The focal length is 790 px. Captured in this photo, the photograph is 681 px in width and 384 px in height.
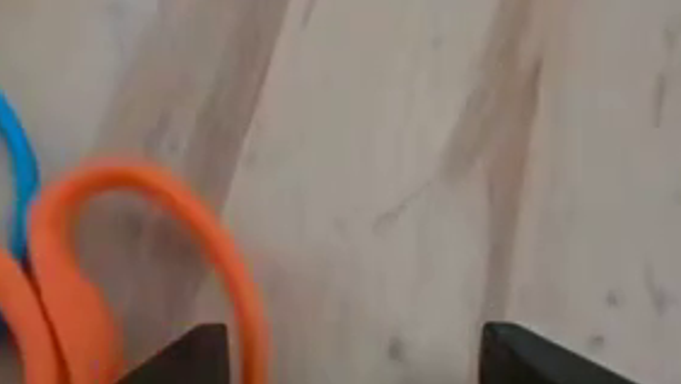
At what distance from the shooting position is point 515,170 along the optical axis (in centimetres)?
13.6

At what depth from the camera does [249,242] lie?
124 millimetres

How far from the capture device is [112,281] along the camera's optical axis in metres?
0.118

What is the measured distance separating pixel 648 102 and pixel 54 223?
10.5 centimetres

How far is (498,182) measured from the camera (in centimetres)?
13.5

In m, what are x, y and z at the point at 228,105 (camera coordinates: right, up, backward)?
(-0.019, 0.015, -0.132)

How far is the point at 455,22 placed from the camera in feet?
0.480

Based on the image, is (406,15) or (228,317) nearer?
(228,317)

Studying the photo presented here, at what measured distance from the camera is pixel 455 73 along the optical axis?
0.142 metres

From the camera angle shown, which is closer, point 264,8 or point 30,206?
point 30,206

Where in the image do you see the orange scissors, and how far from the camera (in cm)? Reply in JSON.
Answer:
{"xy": [68, 298], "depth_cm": 10.6}

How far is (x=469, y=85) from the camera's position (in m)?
0.141

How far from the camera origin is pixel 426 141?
13.6cm

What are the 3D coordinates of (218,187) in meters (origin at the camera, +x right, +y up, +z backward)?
(-0.020, 0.001, -0.127)

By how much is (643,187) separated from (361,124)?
50 mm

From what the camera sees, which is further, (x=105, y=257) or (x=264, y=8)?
(x=264, y=8)

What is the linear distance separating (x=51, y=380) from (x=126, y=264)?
2.3cm

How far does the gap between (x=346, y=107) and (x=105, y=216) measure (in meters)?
0.045
